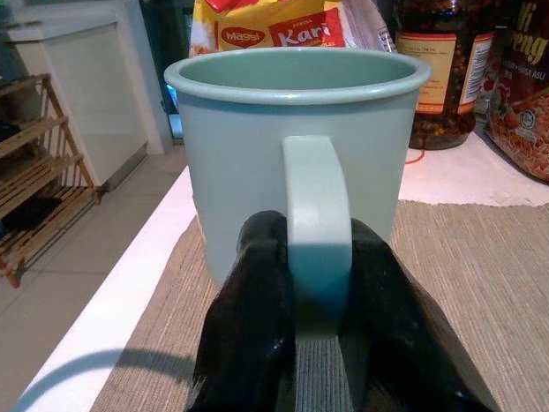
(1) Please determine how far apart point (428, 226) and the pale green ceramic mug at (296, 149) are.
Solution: Around 11.5 centimeters, point to point.
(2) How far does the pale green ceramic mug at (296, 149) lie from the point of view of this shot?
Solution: 8.6 centimeters.
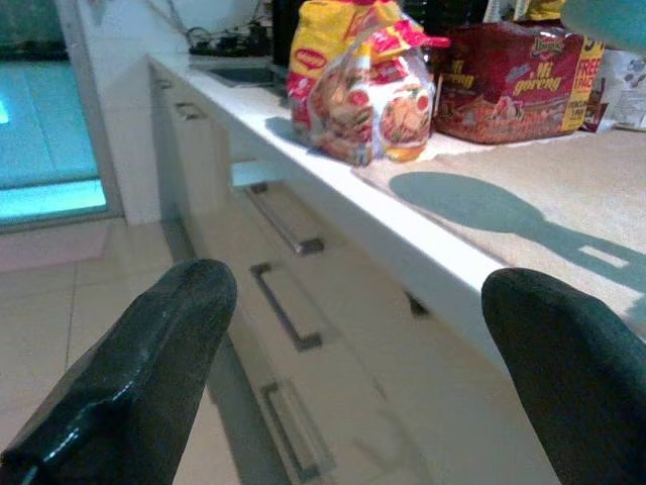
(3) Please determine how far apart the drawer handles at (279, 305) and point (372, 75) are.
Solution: Around 33.4 centimeters, point to point.
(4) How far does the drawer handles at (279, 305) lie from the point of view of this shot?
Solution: 56.5 centimeters.
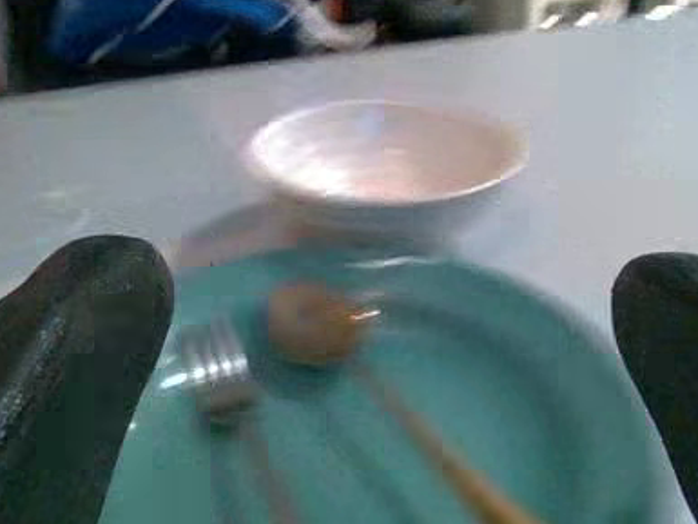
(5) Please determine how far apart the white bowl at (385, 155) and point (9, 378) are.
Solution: Around 40.8 centimeters, point to point.
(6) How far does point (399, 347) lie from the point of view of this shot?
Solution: 33.1 centimeters.
